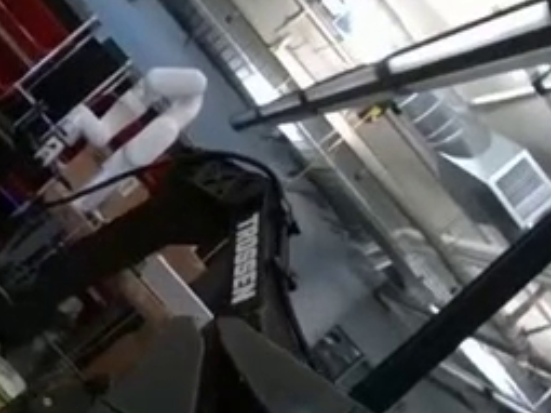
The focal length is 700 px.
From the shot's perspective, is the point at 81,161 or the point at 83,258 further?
the point at 81,161

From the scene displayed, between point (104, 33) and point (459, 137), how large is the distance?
7.932 ft

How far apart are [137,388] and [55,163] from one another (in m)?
2.511

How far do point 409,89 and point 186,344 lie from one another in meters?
3.065

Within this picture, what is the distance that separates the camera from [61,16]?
4.788 m

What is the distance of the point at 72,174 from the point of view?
2.478 metres

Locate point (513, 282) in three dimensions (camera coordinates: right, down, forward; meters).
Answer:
(0.268, 0.088, 0.863)

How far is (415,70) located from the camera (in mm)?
2876

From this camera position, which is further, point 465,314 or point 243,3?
point 243,3

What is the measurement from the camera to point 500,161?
3866 mm

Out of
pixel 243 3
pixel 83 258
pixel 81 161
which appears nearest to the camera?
pixel 83 258

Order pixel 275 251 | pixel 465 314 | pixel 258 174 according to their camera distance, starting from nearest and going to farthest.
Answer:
1. pixel 275 251
2. pixel 258 174
3. pixel 465 314

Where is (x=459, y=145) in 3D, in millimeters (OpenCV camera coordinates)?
(930, -311, 3878)

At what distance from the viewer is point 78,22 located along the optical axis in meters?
4.807

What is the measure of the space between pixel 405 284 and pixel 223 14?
2.166 m

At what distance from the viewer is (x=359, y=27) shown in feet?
12.761

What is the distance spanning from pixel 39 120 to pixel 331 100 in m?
2.155

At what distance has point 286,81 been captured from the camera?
4.724m

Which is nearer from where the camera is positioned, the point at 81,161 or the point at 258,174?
the point at 258,174

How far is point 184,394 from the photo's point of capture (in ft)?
0.247

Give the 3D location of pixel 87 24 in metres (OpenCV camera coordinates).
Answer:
(-1.303, -1.261, 4.745)

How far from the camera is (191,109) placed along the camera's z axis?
8.385 feet

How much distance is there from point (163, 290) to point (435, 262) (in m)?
2.685
